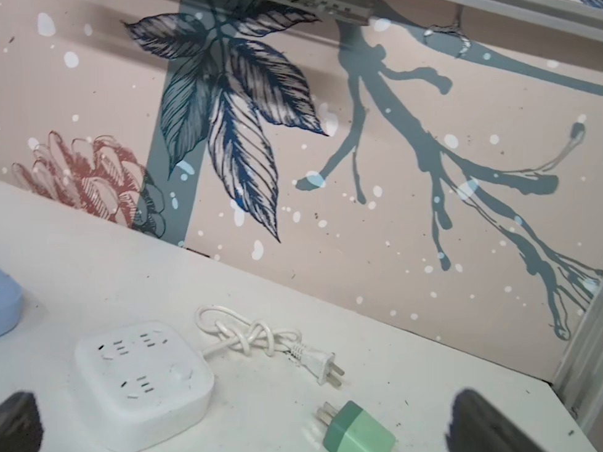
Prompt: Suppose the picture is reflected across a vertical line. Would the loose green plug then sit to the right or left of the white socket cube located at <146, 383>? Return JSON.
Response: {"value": "left"}

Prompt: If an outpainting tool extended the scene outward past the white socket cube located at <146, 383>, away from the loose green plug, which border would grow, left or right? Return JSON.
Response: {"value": "left"}

